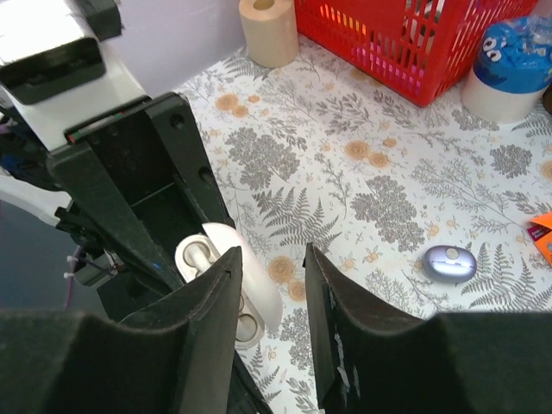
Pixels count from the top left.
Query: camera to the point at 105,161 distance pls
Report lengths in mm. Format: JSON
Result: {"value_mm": 181}
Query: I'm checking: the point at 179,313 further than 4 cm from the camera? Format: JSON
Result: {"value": true}
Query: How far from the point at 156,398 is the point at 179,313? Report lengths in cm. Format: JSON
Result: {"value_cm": 2}
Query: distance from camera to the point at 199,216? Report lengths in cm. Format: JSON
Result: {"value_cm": 19}
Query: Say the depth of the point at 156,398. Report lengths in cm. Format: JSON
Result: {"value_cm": 6}
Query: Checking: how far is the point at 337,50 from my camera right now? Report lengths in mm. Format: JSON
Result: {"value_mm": 662}
